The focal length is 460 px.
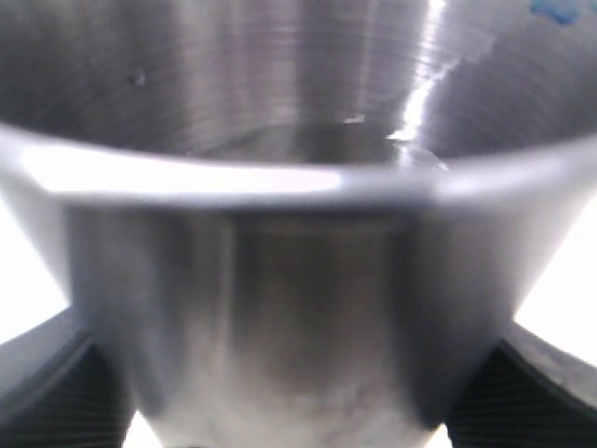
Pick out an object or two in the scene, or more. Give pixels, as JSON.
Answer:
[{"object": "cup", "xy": [298, 234]}]

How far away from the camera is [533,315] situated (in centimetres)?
29.8

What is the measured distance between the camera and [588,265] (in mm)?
300
